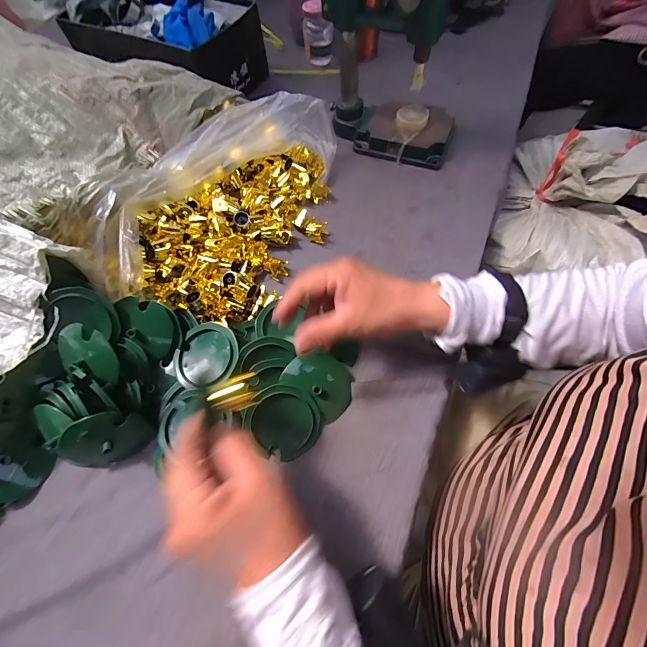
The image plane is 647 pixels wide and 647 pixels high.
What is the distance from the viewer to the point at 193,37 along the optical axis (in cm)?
57.3

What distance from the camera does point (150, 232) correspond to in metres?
0.461

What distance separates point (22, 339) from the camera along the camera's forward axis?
1.115 ft

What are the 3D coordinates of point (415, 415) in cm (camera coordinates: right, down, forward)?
(9.8, 9.8, 35.5)

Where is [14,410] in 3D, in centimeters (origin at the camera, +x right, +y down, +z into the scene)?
(-32.9, 9.2, 35.5)

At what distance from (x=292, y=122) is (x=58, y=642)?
62.7cm

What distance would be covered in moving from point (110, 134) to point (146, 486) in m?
0.445

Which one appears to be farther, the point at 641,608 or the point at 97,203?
the point at 97,203

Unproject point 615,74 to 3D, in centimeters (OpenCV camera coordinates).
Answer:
(73.1, -62.2, 83.5)

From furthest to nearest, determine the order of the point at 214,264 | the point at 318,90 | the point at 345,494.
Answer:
the point at 318,90 → the point at 214,264 → the point at 345,494

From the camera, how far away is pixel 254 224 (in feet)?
1.593

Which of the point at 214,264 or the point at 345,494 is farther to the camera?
the point at 214,264

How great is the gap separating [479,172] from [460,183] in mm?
41

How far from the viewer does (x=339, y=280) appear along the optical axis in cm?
29.3

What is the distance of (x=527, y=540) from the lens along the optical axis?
22.2 cm

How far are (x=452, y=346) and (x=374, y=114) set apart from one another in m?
0.477

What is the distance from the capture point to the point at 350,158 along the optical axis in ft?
1.888

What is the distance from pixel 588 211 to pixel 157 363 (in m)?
0.619

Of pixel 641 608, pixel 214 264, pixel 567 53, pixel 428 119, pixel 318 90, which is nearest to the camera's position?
pixel 641 608

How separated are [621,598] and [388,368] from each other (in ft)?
0.775

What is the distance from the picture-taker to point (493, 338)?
30.8 cm

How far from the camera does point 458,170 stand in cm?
52.8

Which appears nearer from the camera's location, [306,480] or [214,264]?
[306,480]
